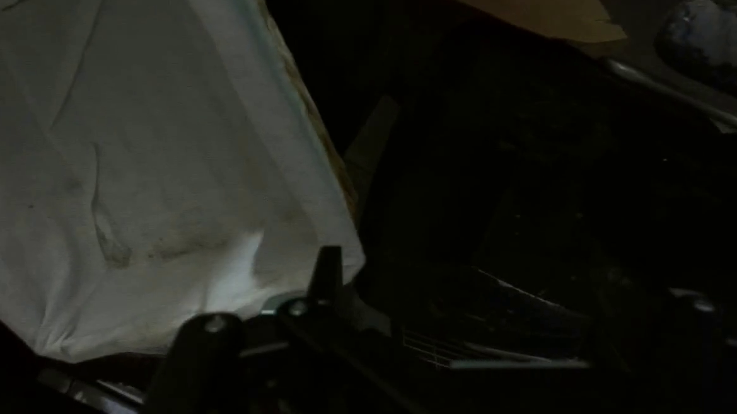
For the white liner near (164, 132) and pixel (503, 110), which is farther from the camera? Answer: pixel (503, 110)
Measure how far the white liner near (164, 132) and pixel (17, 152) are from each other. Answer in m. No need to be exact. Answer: 0.11 m
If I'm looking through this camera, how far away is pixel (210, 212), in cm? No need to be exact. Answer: 41 cm
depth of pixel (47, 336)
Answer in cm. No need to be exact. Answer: 37 cm
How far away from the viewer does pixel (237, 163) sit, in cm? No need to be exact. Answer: 39 cm
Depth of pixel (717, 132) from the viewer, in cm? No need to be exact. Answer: 70 cm
